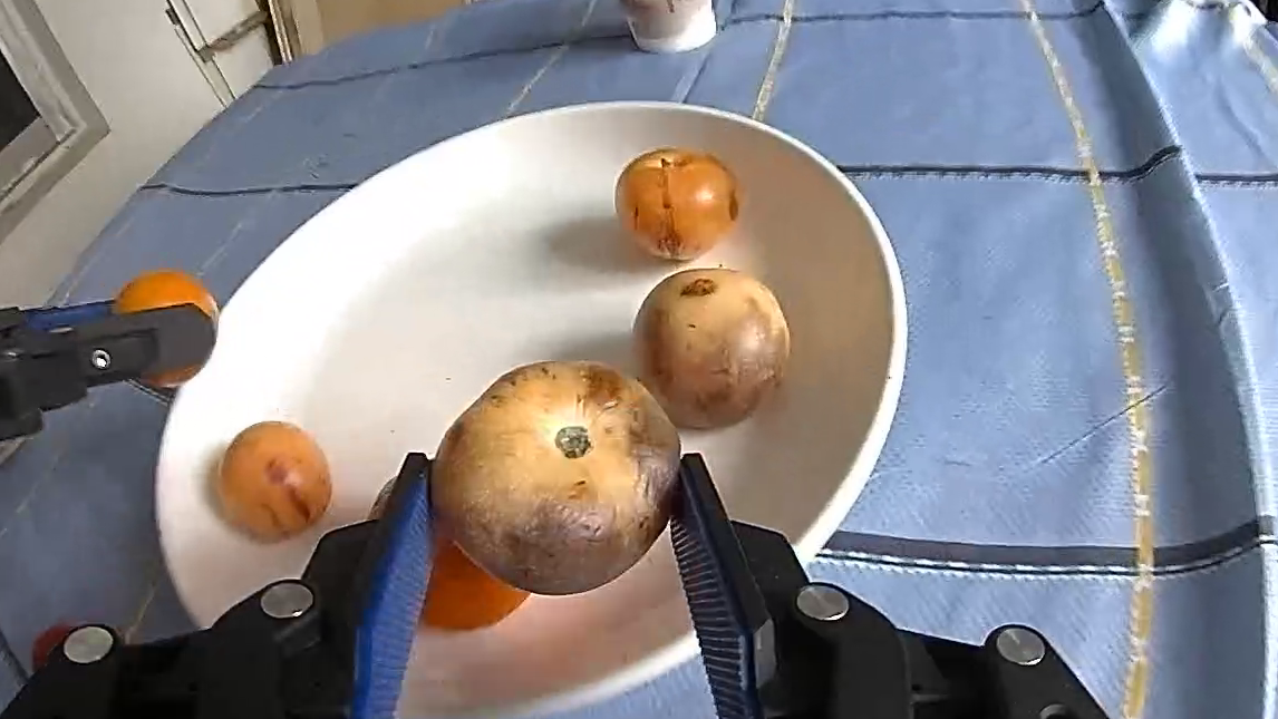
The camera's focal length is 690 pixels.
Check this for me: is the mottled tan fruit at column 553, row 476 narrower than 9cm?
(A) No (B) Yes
B

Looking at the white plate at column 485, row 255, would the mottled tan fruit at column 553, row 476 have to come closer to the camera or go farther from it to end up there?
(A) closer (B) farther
B

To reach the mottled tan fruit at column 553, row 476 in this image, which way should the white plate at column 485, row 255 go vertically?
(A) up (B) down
B

